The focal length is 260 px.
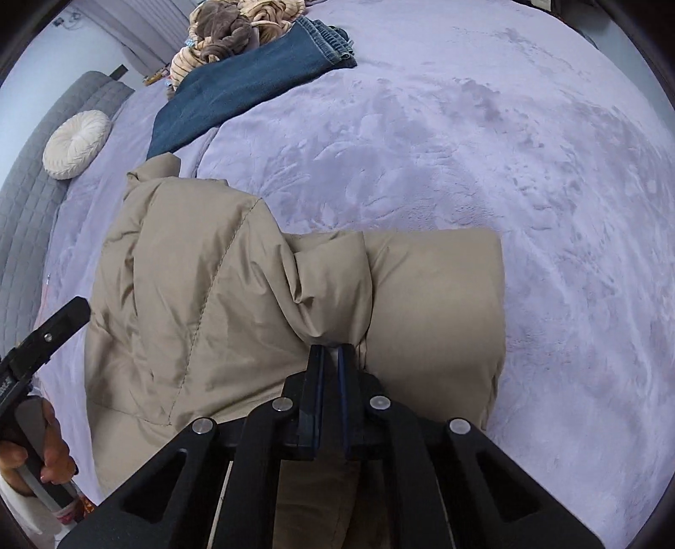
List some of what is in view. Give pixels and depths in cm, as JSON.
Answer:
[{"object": "jacket", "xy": [203, 303], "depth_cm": 12.9}]

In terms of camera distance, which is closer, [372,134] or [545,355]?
[545,355]

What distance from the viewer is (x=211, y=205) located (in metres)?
0.142

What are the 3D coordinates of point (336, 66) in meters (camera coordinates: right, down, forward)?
(0.011, -0.324, 0.276)

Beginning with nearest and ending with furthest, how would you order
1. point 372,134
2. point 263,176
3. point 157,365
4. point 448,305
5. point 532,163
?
point 448,305
point 157,365
point 532,163
point 372,134
point 263,176

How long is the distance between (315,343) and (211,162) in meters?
0.330

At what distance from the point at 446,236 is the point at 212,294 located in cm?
12.9

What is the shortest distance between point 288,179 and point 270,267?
6.73 inches

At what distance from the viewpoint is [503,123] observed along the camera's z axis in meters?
0.173

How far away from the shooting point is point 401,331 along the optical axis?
0.374 ft

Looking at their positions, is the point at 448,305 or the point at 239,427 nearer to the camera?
the point at 239,427

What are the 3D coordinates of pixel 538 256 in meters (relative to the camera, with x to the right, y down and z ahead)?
(0.152, -0.023, 0.142)

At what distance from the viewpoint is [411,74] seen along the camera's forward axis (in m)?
0.249

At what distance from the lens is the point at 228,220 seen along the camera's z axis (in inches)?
5.28

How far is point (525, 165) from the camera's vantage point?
0.535 ft

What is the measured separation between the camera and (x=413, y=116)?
0.713 feet

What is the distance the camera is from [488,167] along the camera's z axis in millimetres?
177

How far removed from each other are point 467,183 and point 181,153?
41.8 cm
